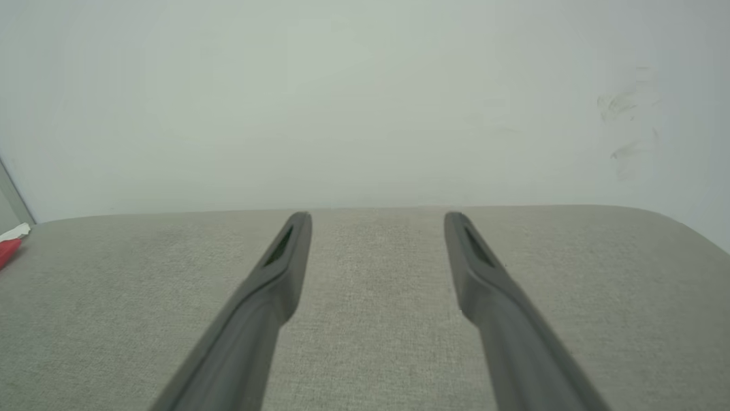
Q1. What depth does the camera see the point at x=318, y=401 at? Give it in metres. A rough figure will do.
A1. 0.23 metres

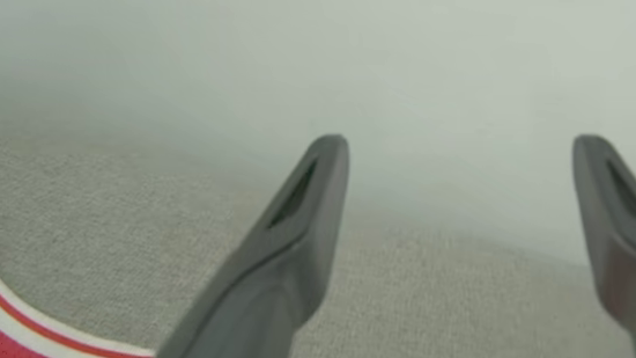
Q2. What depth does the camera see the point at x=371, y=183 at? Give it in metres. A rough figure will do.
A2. 0.61 metres

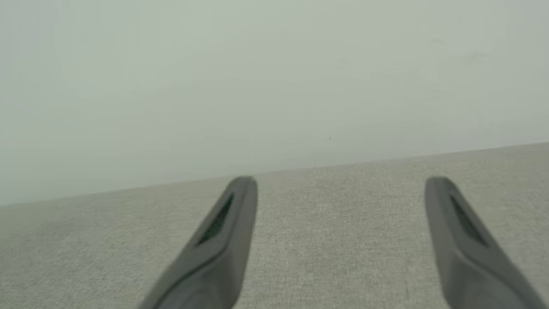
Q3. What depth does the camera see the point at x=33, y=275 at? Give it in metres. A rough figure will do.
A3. 0.41 metres

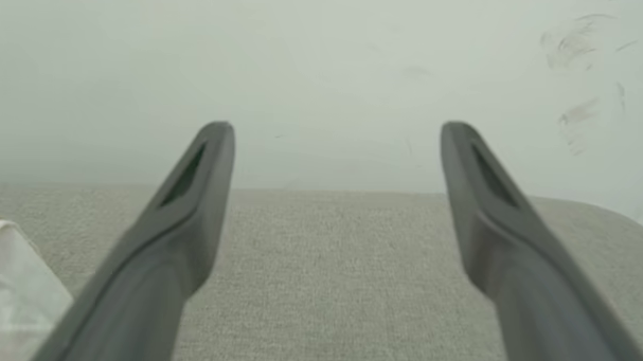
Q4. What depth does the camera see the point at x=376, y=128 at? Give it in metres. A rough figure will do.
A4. 0.64 metres

